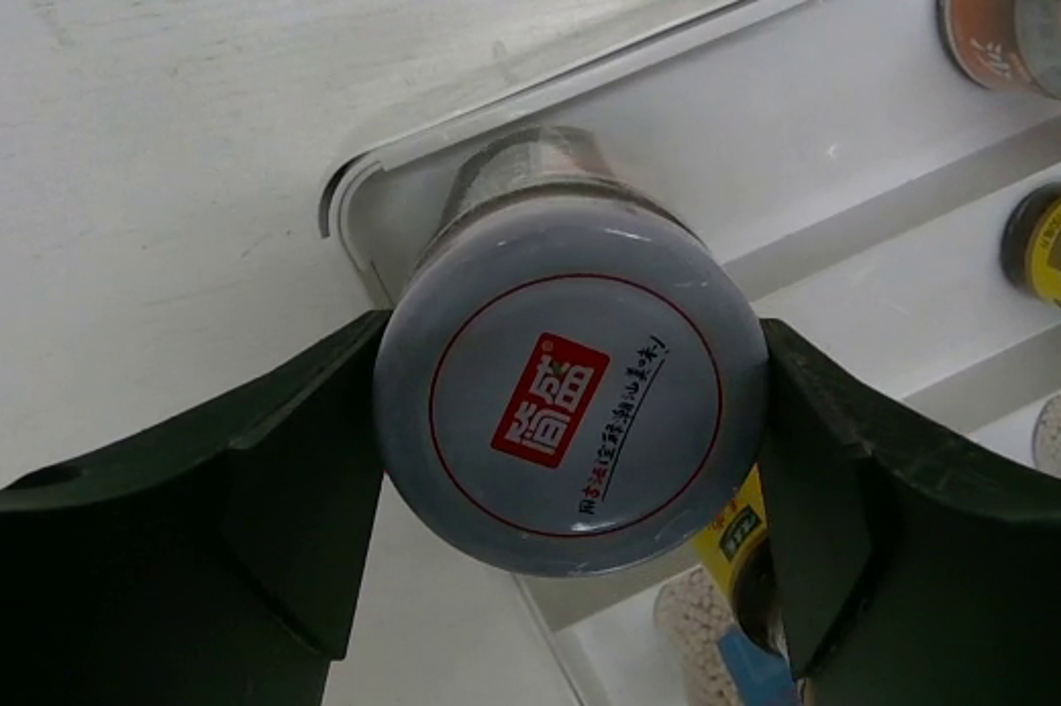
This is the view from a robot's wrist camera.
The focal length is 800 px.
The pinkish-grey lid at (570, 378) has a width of 2 inches.
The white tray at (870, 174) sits 11 inches from the camera.
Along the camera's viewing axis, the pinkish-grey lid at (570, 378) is 5 inches out.
